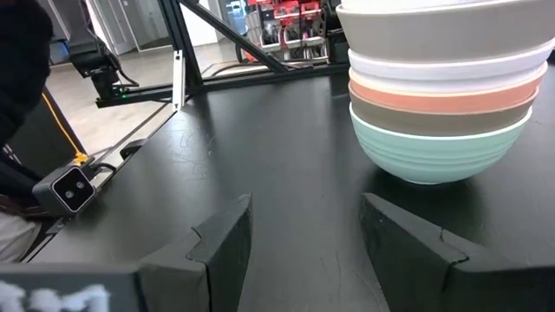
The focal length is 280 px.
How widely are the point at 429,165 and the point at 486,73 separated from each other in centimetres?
8.1

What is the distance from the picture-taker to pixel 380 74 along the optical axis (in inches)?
8.49

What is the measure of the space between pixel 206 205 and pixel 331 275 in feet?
0.52

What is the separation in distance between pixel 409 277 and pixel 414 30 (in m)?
0.16

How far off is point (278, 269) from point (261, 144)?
0.22m

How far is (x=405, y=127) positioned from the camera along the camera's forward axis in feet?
0.72

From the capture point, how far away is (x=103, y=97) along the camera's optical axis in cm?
71.2

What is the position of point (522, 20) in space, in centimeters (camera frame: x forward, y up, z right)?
(16.1, 7.9, 14.0)

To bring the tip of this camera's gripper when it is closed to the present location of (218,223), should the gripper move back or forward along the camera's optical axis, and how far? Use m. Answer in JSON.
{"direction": "back", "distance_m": 0.031}

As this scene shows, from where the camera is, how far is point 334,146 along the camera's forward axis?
1.225ft

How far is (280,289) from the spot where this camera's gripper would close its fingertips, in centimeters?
13.3

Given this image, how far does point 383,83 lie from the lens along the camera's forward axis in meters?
0.22

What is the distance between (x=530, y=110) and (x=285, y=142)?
0.27m

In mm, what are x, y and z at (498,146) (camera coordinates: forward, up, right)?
(214, 8, 169)

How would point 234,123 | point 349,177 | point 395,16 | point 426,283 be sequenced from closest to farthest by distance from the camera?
point 426,283 < point 395,16 < point 349,177 < point 234,123

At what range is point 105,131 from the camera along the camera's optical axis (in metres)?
2.63

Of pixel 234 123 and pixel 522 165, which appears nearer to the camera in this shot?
pixel 522 165

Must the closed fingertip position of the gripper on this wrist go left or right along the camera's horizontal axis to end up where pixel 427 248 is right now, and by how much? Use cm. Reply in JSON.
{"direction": "right", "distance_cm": 2.4}

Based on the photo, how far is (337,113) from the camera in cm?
45.6

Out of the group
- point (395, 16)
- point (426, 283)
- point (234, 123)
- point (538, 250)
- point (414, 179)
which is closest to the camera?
point (426, 283)

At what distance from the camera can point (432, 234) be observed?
0.07 m

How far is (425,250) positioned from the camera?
66 millimetres

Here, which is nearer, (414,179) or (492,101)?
(492,101)

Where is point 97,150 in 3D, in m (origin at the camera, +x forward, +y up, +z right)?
(2.301, 0.062, -1.491)

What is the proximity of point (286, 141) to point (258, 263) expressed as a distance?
20.7 cm

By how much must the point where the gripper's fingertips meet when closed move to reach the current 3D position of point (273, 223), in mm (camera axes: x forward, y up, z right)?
(164, -45, -15)
